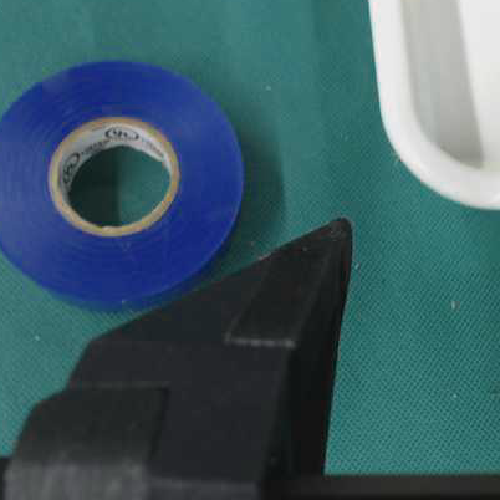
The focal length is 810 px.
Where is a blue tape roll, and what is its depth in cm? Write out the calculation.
Pixel: (90, 108)
Edge pixels: (42, 285), (181, 77)
Apparent size = sqrt((181 - 42)**2 + (285 - 77)**2) = 250 px
Real size ~ 7.5 cm
Distance from the camera = focal length * real size / apparent size = 810 * 7.5 / 250 = 24.3 cm
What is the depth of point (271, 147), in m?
0.267
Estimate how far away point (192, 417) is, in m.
0.078
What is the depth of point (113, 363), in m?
0.087
